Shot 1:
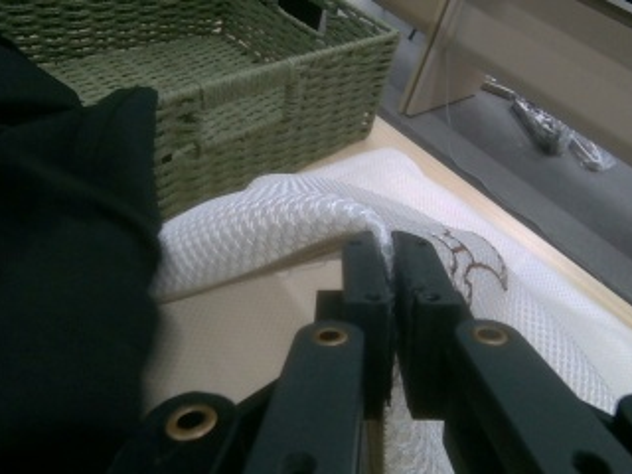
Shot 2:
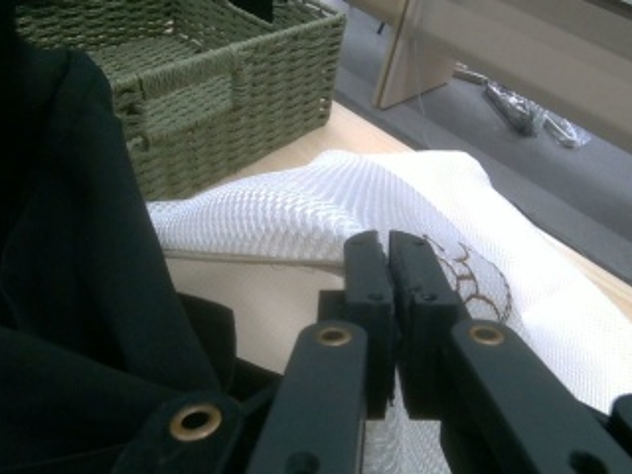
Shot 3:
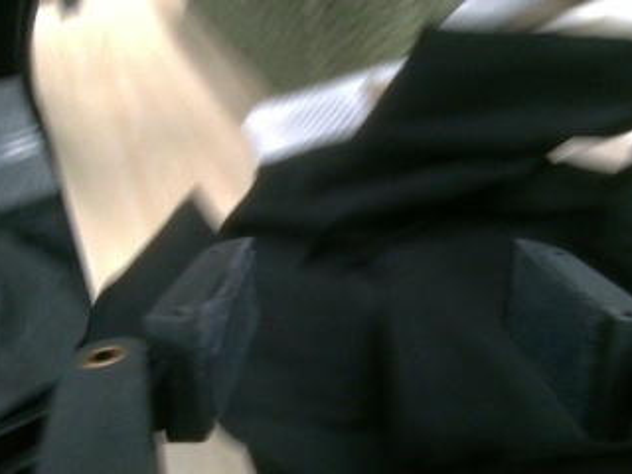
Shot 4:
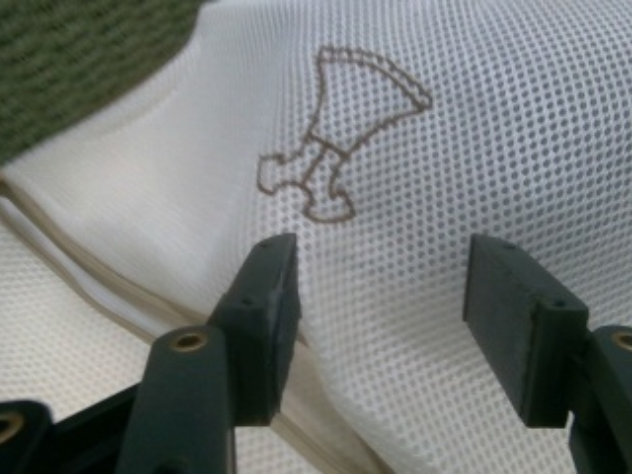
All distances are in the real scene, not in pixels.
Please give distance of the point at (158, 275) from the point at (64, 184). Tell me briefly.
Estimated: 8.7cm.

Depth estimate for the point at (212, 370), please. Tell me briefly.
Looks like 6.3cm.

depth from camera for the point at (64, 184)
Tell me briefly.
Close to 24.6cm.

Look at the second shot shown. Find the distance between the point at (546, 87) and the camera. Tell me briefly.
135.9cm from the camera.

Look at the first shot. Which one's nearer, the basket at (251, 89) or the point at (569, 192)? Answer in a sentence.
That's the basket at (251, 89).

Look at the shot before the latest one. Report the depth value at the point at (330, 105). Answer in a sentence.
The camera is 31.7cm from the point at (330, 105).

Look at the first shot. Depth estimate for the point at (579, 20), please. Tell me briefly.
Around 123.3cm.

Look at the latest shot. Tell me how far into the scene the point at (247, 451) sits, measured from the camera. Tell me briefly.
Roughly 17.3cm from the viewpoint.

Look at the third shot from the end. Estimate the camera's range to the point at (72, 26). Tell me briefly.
Around 49.0cm.

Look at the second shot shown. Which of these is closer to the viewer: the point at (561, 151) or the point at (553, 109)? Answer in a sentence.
It's the point at (553, 109).

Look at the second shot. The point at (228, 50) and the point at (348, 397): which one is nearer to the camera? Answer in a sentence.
Pretty sure it's the point at (348, 397).

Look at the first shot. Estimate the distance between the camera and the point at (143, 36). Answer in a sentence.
Its depth is about 51.4cm.

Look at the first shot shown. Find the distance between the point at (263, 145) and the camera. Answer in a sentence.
The camera is 37.3cm from the point at (263, 145).

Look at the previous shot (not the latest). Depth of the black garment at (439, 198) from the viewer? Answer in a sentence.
Its depth is about 24.1cm.

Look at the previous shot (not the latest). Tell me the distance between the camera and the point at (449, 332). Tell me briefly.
Looks like 21.3cm.

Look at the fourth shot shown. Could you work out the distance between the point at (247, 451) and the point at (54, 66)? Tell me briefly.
Just about 25.9cm.

